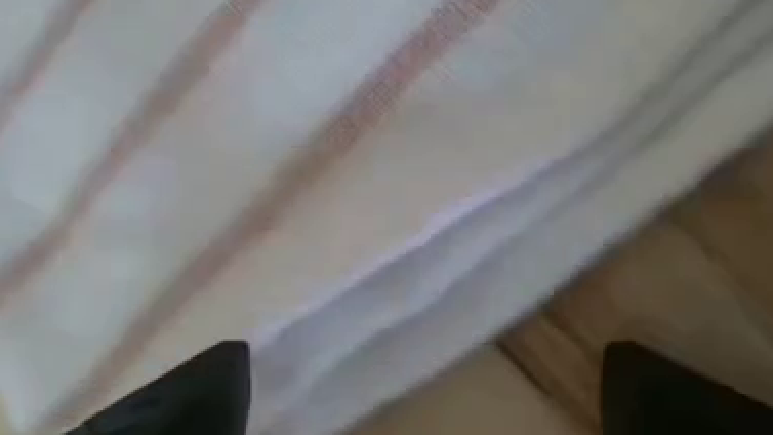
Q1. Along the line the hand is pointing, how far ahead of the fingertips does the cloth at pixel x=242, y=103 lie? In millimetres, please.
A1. The gripper's remaining advance to be level with the cloth at pixel x=242, y=103 is 37 mm.

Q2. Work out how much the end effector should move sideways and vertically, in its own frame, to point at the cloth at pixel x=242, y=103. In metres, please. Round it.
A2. To line the gripper up with the cloth at pixel x=242, y=103 in its own frame, it should move 0.04 m to the left and 0.04 m up.

